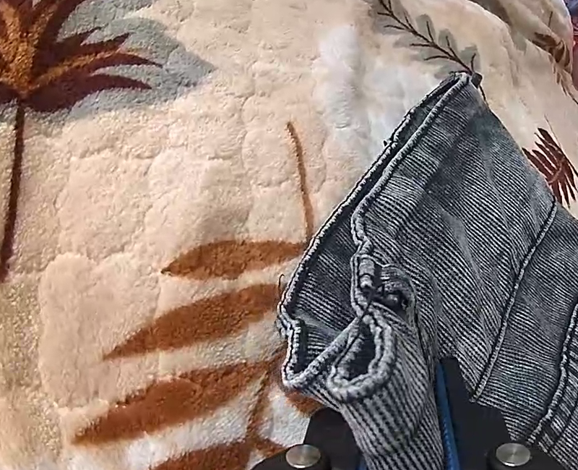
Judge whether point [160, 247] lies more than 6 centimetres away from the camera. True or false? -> true
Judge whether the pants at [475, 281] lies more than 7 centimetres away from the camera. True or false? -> true
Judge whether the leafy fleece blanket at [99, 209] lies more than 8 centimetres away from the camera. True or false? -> true
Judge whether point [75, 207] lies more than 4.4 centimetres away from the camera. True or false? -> true
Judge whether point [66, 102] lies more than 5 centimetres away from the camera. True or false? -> true
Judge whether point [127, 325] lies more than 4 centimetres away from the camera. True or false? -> true
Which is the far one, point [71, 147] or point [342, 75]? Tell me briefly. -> Point [342, 75], by depth.
